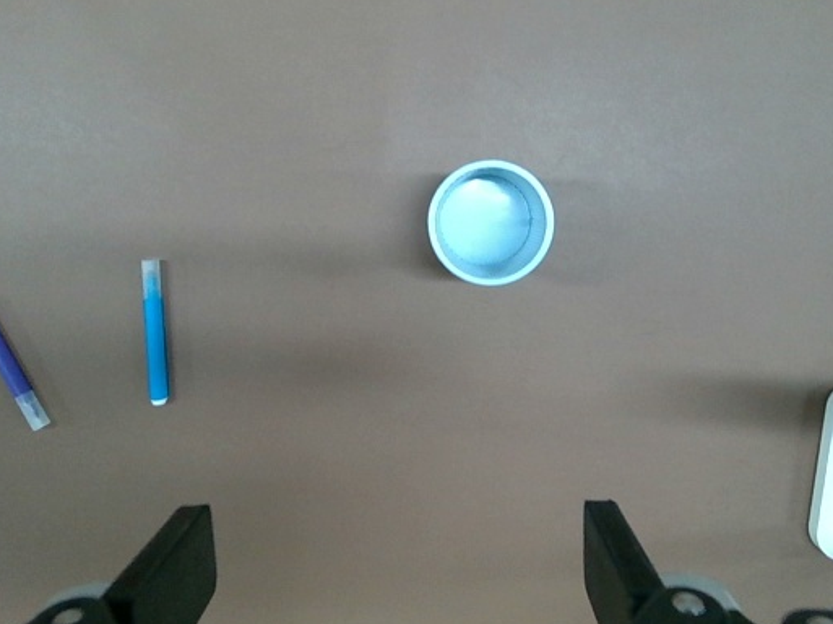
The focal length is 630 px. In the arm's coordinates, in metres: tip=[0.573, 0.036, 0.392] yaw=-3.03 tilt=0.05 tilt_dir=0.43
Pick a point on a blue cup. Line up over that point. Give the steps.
Blue cup: pixel (492, 223)
Spot straight below the gripper: (444, 292)
Gap right in the image ≈ 0.043 m
Gap up in the image ≈ 0.060 m
Image right, in the arm's axes = (cos(yaw), sin(yaw)) = (cos(-3.03), sin(-3.03)) = (-0.994, -0.111)
Image up, in the arm's axes = (-sin(yaw), cos(yaw)) = (0.111, -0.994)
Move = gap right × image right + gap up × image up = 0.043 × (-0.994, -0.111) + 0.060 × (0.111, -0.994) = (-0.036, -0.064) m
New position = tip + move = (0.573, 0.036) + (-0.036, -0.064) = (0.537, -0.028) m
Length of the move = √((-0.036)² + (-0.064)²) = 0.073 m
Lined up before the move (within 0.02 m)? 0.073 ≥ 0.02, so no
